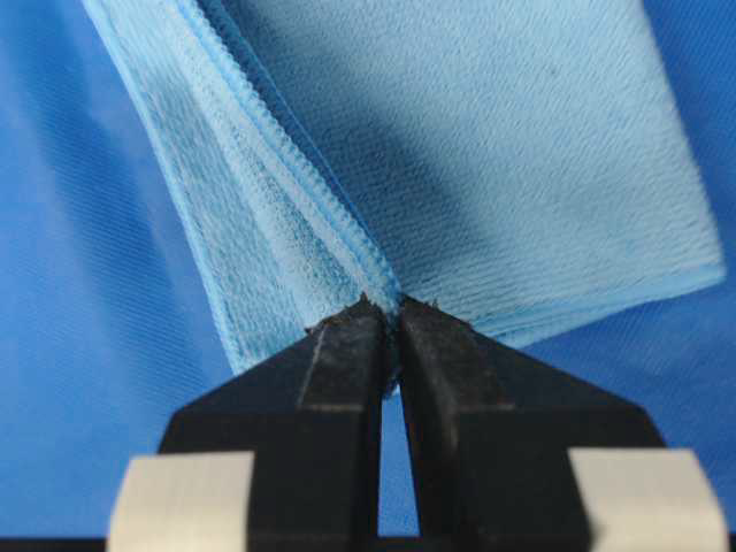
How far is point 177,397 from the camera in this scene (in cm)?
20.4

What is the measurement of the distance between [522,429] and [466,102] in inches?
4.69

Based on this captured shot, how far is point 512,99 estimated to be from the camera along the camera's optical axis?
183mm

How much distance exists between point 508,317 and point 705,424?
0.062 metres

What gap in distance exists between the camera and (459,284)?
0.182 metres

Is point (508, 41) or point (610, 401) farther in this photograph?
point (508, 41)

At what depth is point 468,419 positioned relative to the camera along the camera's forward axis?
0.085 m

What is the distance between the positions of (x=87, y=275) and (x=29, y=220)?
0.84 inches

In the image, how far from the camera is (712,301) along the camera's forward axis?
19.0 centimetres

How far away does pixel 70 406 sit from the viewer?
8.14 inches

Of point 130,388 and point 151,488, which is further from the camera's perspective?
point 130,388

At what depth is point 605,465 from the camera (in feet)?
0.250

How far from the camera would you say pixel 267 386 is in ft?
0.311

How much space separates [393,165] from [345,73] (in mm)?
26

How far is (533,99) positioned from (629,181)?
0.031 m

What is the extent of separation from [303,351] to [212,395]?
2.3cm

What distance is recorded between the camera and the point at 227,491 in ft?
0.248

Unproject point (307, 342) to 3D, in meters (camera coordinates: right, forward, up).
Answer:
(-0.009, 0.118, -0.009)

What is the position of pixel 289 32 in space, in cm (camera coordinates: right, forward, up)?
(-1.8, 18.2, 6.2)

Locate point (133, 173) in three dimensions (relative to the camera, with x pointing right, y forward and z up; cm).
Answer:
(-6.0, 19.5, 3.0)
